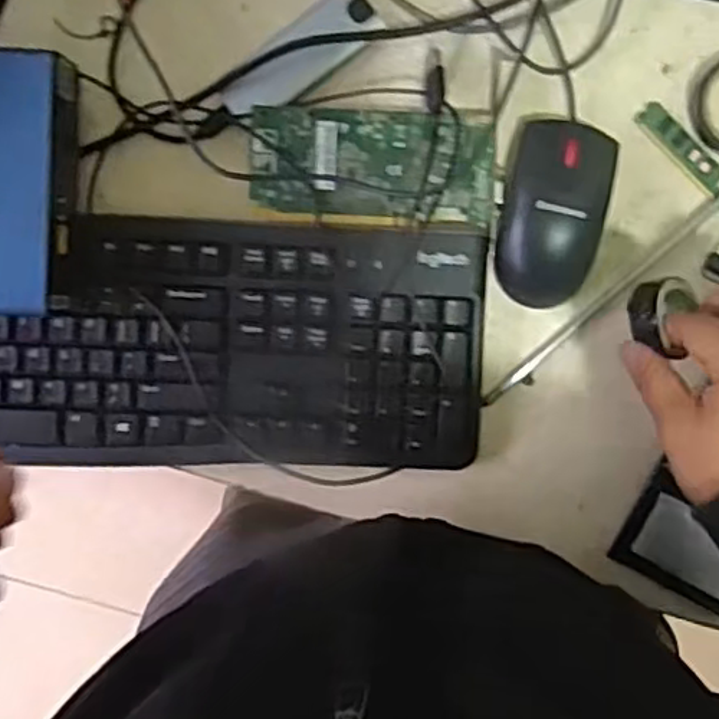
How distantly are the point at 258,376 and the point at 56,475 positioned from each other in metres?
0.903

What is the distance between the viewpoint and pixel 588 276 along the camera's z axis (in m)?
0.523

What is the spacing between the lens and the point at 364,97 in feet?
1.686

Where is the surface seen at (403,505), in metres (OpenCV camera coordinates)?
(0.028, 0.087, 0.530)

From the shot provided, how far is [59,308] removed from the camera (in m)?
0.530

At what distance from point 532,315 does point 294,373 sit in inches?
5.87

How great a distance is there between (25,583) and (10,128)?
102.7 centimetres

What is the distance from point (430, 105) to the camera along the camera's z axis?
1.663ft

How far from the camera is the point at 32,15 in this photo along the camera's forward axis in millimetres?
520

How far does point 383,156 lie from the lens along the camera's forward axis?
509 millimetres

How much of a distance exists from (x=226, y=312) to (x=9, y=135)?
0.480 ft

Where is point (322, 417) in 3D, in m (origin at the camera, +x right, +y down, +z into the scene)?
(-0.020, 0.034, 0.530)

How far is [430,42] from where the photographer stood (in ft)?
1.671

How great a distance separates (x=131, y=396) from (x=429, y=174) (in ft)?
0.721

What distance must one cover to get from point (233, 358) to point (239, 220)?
0.082 meters

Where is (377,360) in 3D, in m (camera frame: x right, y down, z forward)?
(0.013, -0.001, 0.521)

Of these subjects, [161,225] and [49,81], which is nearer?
[49,81]

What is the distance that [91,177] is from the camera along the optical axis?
20.52 inches

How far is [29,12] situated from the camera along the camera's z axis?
519mm
